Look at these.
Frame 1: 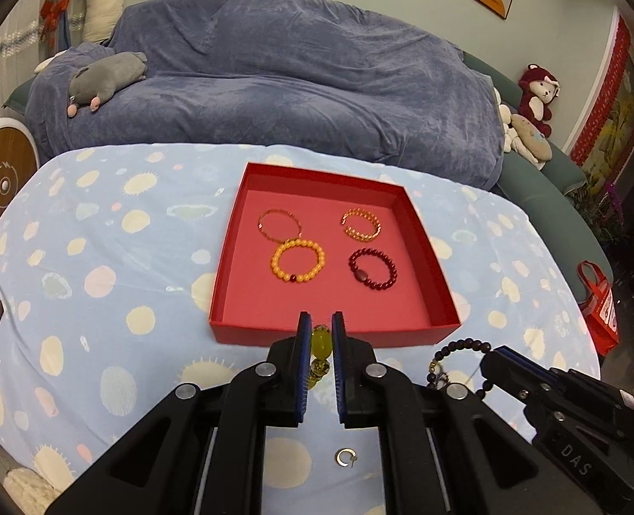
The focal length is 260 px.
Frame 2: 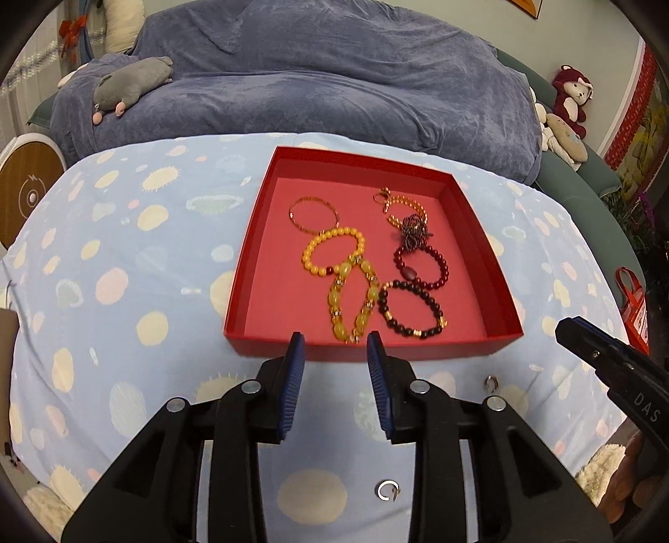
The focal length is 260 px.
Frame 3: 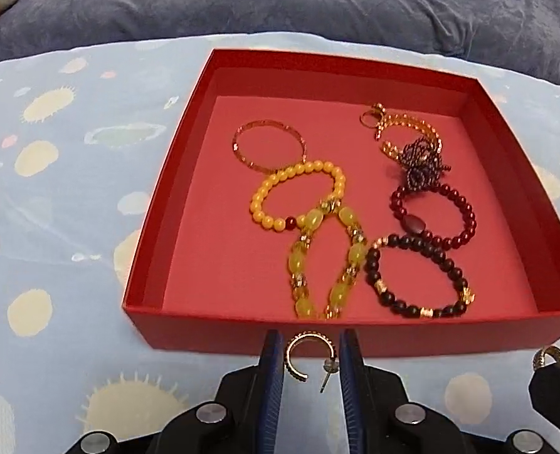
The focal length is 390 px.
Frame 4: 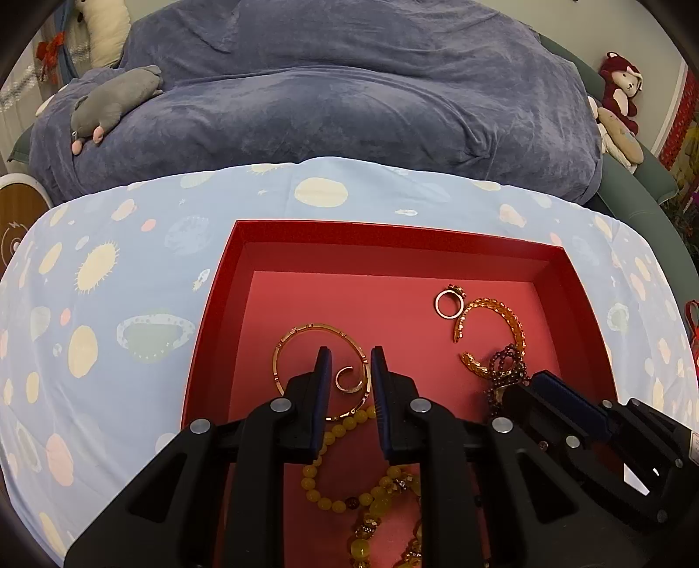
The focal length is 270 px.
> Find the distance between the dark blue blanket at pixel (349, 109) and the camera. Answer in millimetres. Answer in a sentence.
The dark blue blanket at pixel (349, 109) appears at a camera distance of 569 millimeters.
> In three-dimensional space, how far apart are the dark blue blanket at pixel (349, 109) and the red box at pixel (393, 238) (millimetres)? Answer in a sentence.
A straight line from the dark blue blanket at pixel (349, 109) to the red box at pixel (393, 238) would be 574 millimeters long.
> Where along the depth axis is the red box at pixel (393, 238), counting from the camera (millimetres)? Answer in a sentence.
The red box at pixel (393, 238) is at a depth of 163 millimeters.
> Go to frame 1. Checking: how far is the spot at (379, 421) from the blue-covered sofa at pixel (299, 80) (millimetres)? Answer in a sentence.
A string stretched from the spot at (379, 421) to the blue-covered sofa at pixel (299, 80) would measure 1242 millimeters.
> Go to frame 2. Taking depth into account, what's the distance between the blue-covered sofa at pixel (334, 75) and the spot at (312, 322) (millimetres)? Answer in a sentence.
The segment joining the blue-covered sofa at pixel (334, 75) and the spot at (312, 322) has a length of 1097 millimeters.
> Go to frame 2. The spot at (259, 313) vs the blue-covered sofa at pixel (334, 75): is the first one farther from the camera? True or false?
False.
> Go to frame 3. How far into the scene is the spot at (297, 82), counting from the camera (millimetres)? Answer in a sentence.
The range from the camera to the spot at (297, 82) is 326 millimeters.
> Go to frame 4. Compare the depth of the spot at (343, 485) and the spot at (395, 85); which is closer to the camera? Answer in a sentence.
Out of the spot at (343, 485) and the spot at (395, 85), closest to the camera is the spot at (343, 485).
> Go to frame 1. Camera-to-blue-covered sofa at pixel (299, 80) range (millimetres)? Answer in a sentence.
The blue-covered sofa at pixel (299, 80) appears at a camera distance of 979 millimeters.
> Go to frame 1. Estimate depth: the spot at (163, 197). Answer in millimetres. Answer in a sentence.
The estimated depth of the spot at (163, 197) from the camera is 336 millimeters.
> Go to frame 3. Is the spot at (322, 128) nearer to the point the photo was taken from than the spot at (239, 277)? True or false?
False.
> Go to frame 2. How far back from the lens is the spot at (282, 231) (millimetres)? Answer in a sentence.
From the lens, the spot at (282, 231) is about 270 millimeters away.
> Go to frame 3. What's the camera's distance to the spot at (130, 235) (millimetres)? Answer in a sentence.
Measured from the camera, the spot at (130, 235) is 239 millimeters away.
